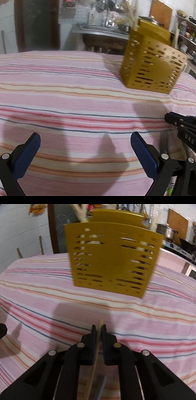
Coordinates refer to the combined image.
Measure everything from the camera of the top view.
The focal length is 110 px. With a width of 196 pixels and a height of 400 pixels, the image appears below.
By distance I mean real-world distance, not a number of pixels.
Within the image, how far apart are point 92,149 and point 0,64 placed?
1.214ft

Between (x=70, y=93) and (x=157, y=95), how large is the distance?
8.34 inches

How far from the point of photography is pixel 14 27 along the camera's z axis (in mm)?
945

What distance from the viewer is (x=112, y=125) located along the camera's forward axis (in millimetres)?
168

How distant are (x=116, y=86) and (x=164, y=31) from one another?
0.220m

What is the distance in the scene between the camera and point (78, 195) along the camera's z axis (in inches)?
3.40

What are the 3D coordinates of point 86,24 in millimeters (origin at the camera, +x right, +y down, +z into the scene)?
(-110, -883, 1106)

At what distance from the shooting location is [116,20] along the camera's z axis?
113.3cm

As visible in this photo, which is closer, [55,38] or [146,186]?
[146,186]

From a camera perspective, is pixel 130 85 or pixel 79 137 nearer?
pixel 79 137

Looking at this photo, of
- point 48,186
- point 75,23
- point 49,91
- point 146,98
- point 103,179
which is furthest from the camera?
point 75,23

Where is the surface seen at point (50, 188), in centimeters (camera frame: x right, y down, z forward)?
(-5.1, 10.4, 8.4)

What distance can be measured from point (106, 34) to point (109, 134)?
2.867ft

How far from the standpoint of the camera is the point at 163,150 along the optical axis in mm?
145

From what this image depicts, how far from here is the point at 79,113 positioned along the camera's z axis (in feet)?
0.566

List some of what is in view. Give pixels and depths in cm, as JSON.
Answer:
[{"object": "striped tablecloth", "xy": [49, 99], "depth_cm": 18.0}]

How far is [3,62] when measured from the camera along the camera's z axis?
0.245m

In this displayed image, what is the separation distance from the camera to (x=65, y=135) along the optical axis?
0.463 feet
